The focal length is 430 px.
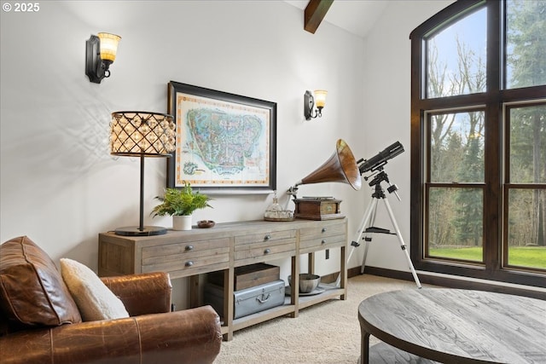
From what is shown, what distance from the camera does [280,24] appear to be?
4.04 m

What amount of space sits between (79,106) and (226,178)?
126 centimetres

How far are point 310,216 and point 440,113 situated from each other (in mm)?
2022

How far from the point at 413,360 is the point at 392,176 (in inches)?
111

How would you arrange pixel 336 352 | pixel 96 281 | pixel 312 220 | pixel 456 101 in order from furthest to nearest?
1. pixel 456 101
2. pixel 312 220
3. pixel 336 352
4. pixel 96 281

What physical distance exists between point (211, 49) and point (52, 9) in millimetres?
1194

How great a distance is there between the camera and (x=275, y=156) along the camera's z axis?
394cm

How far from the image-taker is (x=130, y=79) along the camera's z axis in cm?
291

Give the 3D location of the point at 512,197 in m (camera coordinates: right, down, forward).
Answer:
(2.33, 0.15, 4.18)

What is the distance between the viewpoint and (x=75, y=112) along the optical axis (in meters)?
2.65

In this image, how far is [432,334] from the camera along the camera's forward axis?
1979 millimetres

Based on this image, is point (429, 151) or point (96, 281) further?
point (429, 151)

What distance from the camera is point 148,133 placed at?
2.58 metres

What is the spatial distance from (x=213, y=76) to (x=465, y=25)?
2.81 meters

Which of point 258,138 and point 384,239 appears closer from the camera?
point 258,138

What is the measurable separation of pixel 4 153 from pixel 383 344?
2450mm

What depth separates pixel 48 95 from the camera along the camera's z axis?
2531mm

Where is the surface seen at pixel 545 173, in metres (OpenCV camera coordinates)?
(2.55, -0.08, 4.01)

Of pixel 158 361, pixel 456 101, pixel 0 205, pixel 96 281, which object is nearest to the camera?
pixel 158 361

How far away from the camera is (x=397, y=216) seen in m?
4.84

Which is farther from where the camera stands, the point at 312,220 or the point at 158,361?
the point at 312,220

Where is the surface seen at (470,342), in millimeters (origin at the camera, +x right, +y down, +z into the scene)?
(873, 709, 1896)

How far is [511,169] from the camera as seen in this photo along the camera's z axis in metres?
4.19
